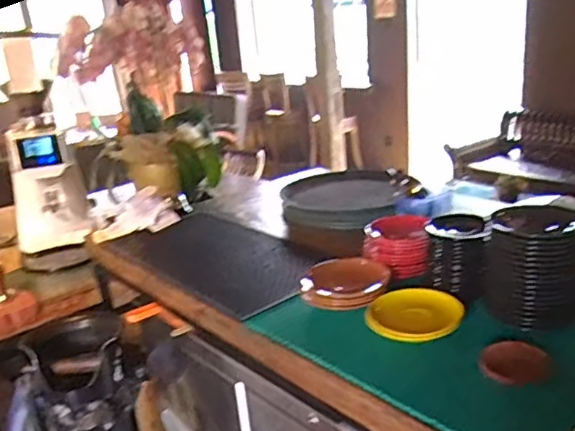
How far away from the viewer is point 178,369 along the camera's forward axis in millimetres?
1474

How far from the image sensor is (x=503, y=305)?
921mm

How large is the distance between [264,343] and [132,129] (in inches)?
46.81

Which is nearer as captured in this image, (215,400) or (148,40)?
(215,400)

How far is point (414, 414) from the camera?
0.730 meters

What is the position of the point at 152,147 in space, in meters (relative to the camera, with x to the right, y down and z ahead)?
(-0.426, -0.216, 1.873)

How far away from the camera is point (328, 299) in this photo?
1009 mm

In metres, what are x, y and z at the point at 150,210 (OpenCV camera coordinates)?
(-0.354, -0.013, 1.532)

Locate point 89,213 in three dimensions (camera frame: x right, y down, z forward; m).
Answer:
(-0.616, -0.005, 1.861)

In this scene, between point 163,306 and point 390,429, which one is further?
point 163,306

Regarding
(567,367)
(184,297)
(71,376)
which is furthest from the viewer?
(71,376)

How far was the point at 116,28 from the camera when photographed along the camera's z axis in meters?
1.953

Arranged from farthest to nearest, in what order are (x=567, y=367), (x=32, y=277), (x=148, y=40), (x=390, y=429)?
(x=148, y=40) → (x=32, y=277) → (x=567, y=367) → (x=390, y=429)

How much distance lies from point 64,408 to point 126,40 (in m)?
1.304

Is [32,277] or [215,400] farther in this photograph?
[32,277]

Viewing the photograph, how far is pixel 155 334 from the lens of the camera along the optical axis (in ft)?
4.916

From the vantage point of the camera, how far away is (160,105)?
2.102 m

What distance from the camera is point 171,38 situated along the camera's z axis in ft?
6.912

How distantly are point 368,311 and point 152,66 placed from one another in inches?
59.38

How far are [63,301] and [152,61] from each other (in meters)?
0.979

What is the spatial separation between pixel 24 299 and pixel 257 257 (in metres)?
0.578

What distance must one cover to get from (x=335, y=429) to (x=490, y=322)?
0.304m

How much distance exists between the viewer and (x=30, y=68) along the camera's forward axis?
5.321 feet
